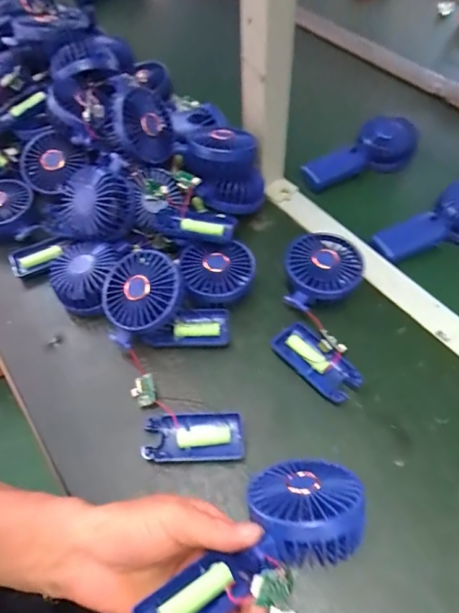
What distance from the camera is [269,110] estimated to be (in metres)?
0.518

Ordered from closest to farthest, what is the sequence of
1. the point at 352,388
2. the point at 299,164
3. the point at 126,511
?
the point at 126,511 → the point at 352,388 → the point at 299,164

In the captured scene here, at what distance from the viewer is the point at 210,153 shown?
0.499 metres

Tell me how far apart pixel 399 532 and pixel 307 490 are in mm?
118

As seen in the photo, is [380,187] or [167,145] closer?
[167,145]

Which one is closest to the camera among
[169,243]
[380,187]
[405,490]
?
[405,490]

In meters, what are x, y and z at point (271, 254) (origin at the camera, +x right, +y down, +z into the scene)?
(0.053, -0.066, 0.534)

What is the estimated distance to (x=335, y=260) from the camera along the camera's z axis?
48.7 cm

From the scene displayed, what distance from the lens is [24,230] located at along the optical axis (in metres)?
0.532

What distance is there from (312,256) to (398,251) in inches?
5.17

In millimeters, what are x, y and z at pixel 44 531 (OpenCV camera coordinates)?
(-133, 162, 303)

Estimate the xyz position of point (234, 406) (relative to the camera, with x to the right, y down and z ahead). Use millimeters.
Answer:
(5, 102, 430)

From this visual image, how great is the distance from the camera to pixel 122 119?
483 millimetres

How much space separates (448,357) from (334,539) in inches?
10.15

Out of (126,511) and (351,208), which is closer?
(126,511)

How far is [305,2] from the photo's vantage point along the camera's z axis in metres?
1.025

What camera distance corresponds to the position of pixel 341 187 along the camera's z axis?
0.641 m

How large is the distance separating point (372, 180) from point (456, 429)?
40.1 cm

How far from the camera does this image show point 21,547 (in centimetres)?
30.0

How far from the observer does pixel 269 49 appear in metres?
0.451

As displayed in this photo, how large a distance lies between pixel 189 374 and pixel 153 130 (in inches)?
11.97

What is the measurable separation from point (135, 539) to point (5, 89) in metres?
0.587

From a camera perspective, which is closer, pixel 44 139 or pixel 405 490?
pixel 405 490
